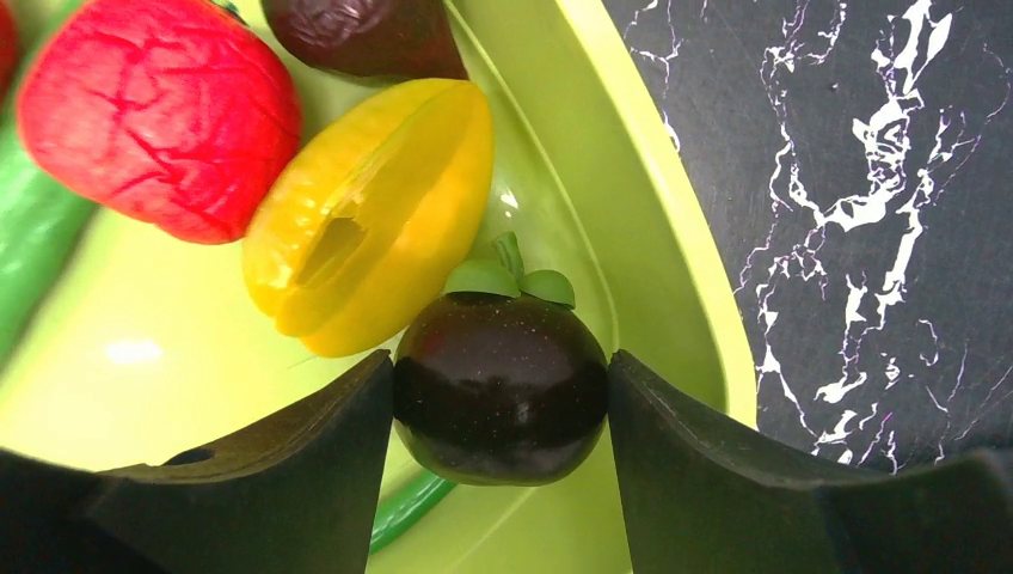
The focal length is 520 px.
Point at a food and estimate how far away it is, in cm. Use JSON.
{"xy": [501, 388], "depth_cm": 13.0}
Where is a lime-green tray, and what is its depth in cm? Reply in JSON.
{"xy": [153, 365], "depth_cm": 20.2}
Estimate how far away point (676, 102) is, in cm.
19.4
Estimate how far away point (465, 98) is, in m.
0.153
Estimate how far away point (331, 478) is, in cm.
9.3
